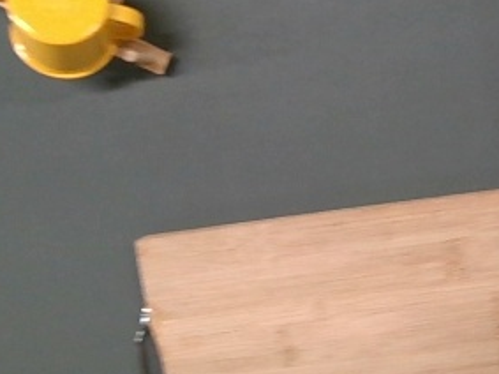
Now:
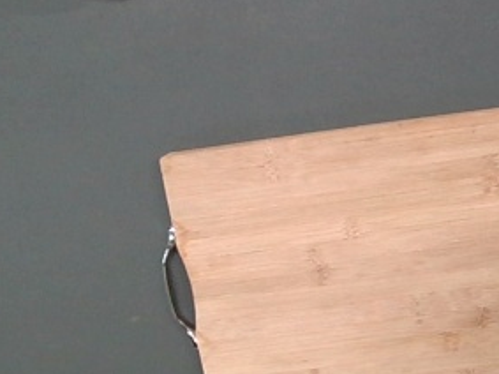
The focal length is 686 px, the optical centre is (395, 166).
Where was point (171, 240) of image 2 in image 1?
[145, 321]
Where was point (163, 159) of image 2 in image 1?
[138, 242]
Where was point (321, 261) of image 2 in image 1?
[289, 343]
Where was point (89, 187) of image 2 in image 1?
[69, 268]
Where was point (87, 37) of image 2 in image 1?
[72, 127]
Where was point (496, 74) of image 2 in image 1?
[457, 162]
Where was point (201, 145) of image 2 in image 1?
[177, 228]
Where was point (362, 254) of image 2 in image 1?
[329, 336]
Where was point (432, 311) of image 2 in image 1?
out of view
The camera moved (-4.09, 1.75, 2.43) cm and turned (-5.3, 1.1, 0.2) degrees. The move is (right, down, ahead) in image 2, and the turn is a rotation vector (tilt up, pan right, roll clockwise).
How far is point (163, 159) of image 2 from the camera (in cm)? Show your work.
Match in image 1: (138, 242)
Lens distortion: small
Corrected for the turn = (138, 242) rotated by (5.3, -1.1, -0.2) degrees = (125, 179)
Disparity in x = 125 - 163 = -38 px
Pixels from centre = 125 - 395 = -270 px
Depth = (focal length * move right - pixels from centre * move ahead) / disparity = (686 * (-4.09) - (-270) * 2.43) / (-38) = (-2805.74 - (-656.1)) / (-38) = -2149.64 / (-38) = 56.6 cm
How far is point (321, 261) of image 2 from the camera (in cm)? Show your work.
Match in image 1: (289, 343)
Lens distortion: small
Corrected for the turn = (289, 343) rotated by (5.3, -1.1, -0.2) degrees = (278, 278)
Disparity in x = 278 - 321 = -43 px
Pixels from centre = 278 - 395 = -117 px
Depth = (focal length * move right - pixels from centre * move ahead) / disparity = (686 * (-4.09) - (-117) * 2.43) / (-43) = (-2805.74 - (-284.31)) / (-43) = -2521.43 / (-43) = 58.6 cm
